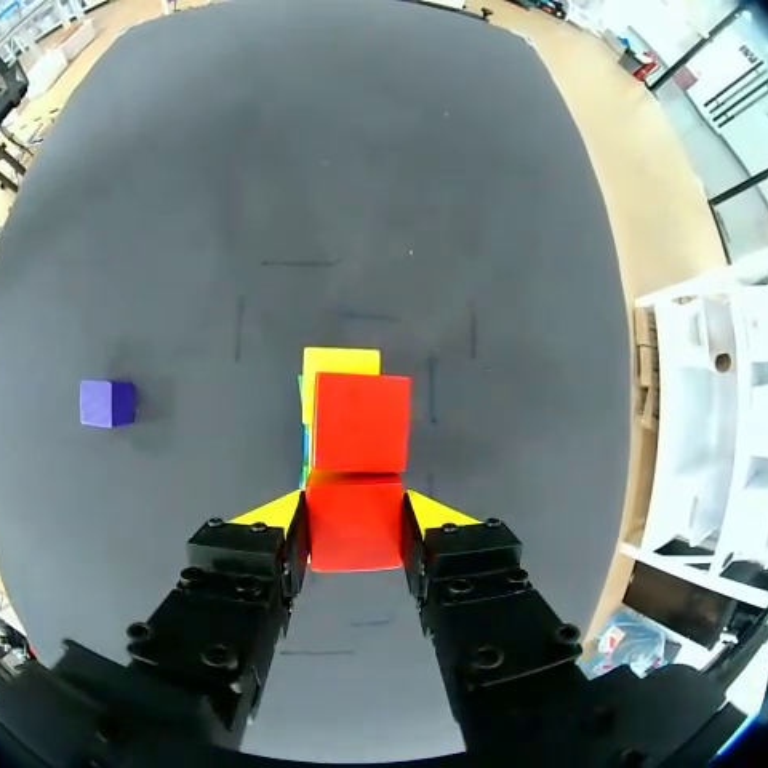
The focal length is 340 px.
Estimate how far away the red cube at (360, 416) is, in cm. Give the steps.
Real size: about 3.0 cm
Opposite edges: (358, 471), (363, 375)
Apparent size = sqrt((363 - 358)^2 + (471 - 375)^2) = 96 px
Depth = focal length * real size / apparent size = 340 * 3.0 / 96 = 10.6 cm
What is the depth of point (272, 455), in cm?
21.0
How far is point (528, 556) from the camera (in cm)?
22.8
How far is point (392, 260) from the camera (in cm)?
23.1
